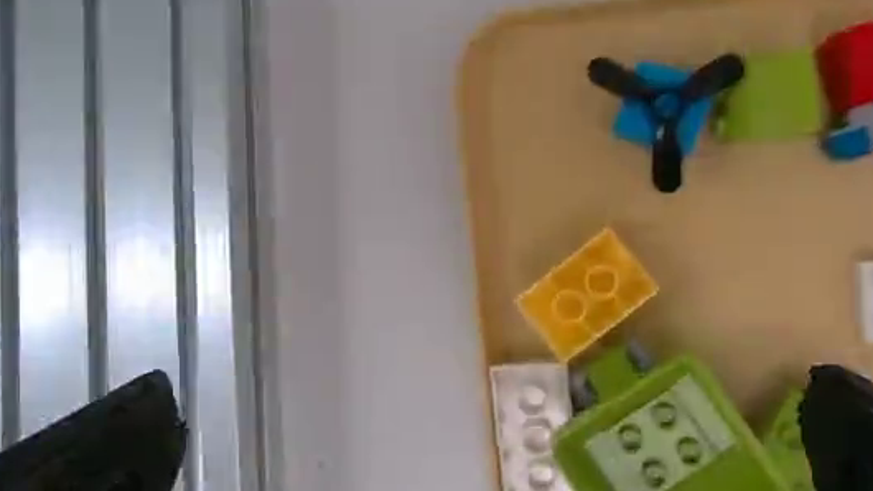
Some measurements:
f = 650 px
From this photo, how wide is the loose yellow brick at x=590, y=294, in cm? A rough figure will do. Say it as you would aloud.
Three centimetres
Can u tell how long the loose yellow brick at x=590, y=294 is
In cm, please. A rough figure will do. Say it as you would aloud.
Five centimetres
Tell me the distance from the viewpoint to the white brick at x=534, y=437. In cm, please. A rough figure will do. Say it as you would aloud.
Twenty-seven centimetres
What's the z-distance of the loose yellow brick at x=590, y=294 from the camera, in cm? A rough figure will do. Say it as you would aloud.
Twenty-seven centimetres
